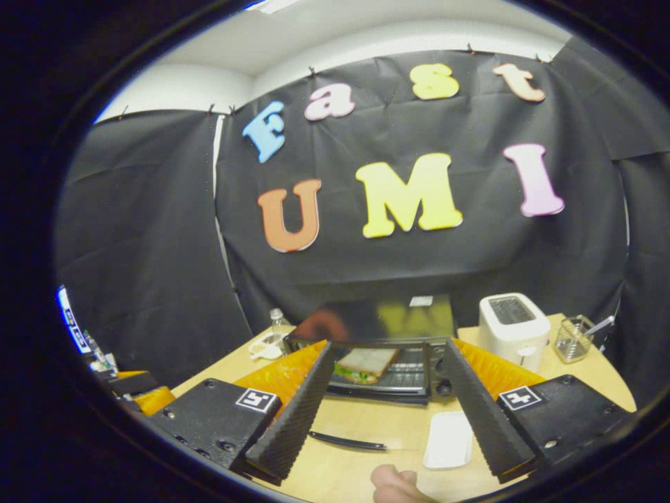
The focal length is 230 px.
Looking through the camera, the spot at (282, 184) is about 0.868 m away.
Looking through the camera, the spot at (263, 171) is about 0.875 m away.
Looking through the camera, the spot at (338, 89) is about 0.752 m away.
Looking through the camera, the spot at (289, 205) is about 0.863 m away.
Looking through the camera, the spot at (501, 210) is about 0.595 m away.
